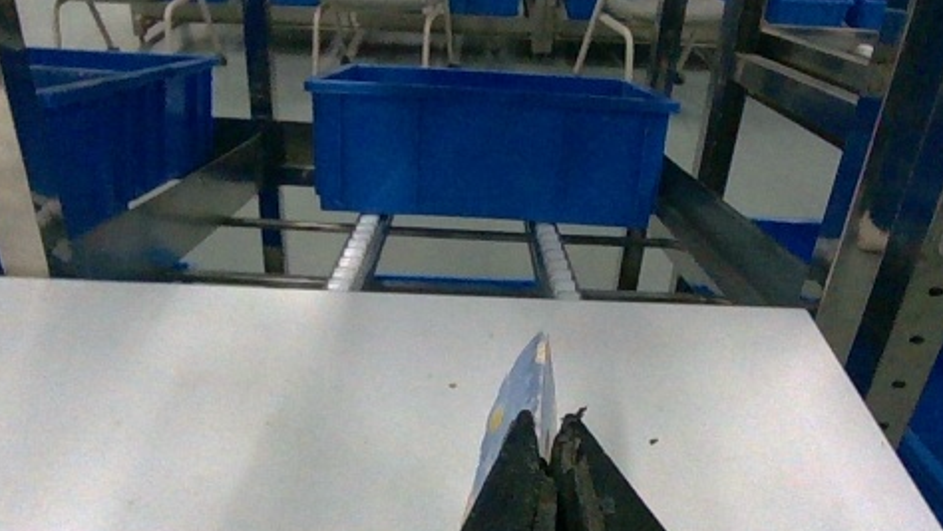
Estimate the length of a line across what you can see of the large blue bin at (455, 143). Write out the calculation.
Real size: about 44.1 cm
Edge pixels: (314, 136), (662, 154)
Size in the image = sqrt((662 - 314)^2 + (154 - 136)^2) = 348 px
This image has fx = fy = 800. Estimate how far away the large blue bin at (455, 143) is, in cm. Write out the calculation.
Depth = focal length * real size / size in the image = 800 * 44.1 / 348 = 101.4 cm
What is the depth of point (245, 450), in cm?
46.6
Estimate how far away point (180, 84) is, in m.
1.14
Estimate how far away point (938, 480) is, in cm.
79.6
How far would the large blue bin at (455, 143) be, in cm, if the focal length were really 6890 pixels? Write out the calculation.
Depth = focal length * real size / size in the image = 6890 * 44.1 / 348 = 873.1 cm
